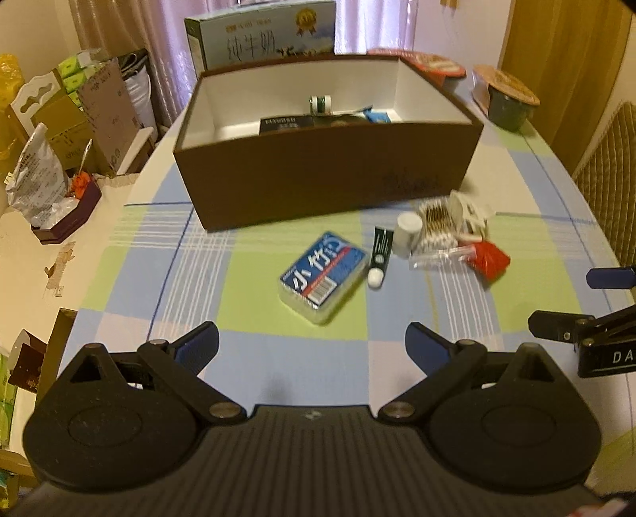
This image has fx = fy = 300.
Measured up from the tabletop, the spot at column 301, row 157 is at 9 centimeters.
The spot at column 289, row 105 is 3 centimeters above the tabletop.
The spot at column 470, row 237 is 3 centimeters above the tabletop.
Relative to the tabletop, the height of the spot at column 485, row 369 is 17 centimeters.
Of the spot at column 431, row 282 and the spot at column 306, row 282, the spot at column 306, row 282 is higher.
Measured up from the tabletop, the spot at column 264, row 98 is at 5 centimeters.
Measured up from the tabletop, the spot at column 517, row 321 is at 0 centimeters.
